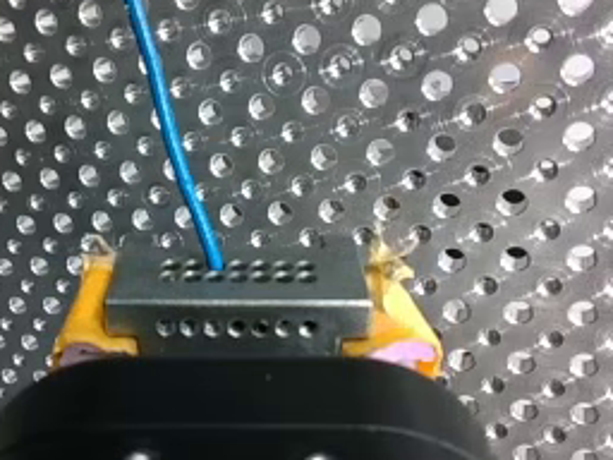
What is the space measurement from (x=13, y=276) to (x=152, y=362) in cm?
26.4

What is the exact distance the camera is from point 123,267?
123mm

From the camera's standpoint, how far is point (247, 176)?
0.874 feet

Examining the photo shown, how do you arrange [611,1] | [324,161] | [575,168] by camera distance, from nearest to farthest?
[611,1], [575,168], [324,161]

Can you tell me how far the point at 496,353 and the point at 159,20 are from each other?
0.556 ft

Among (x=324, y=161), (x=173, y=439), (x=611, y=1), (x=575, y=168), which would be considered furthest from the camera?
(x=324, y=161)

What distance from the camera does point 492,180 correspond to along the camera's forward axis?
24.2 centimetres

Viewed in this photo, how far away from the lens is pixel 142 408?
0.260ft

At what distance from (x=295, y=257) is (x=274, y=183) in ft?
0.455

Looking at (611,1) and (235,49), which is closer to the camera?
(611,1)

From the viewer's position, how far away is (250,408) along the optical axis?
0.080 m

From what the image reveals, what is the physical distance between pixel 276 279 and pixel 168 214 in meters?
0.170

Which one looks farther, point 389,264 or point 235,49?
point 235,49

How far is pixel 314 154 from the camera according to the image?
25.5 centimetres

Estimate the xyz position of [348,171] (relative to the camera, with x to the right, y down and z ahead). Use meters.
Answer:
(0.015, -0.021, 0.255)

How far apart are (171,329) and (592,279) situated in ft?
0.564

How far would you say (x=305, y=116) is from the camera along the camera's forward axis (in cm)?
25.1

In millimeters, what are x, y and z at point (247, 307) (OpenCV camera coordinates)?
(-9, 13, 115)

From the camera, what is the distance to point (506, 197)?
0.244 metres

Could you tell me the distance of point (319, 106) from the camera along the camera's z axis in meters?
0.249

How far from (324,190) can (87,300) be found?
0.148 meters

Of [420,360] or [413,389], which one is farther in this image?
[420,360]

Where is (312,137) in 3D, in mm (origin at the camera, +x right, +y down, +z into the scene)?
(2, -32, 253)
